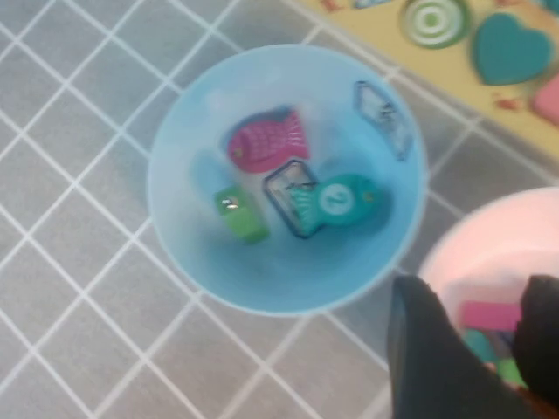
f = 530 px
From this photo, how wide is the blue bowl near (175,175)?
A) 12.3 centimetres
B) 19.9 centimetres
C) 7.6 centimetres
A
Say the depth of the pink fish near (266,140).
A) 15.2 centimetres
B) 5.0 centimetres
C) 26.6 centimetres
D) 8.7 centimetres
C
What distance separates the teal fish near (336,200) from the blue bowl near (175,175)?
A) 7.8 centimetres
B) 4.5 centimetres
A
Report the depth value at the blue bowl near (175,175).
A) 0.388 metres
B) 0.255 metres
B
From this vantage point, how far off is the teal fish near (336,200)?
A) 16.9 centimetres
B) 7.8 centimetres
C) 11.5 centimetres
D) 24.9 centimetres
D
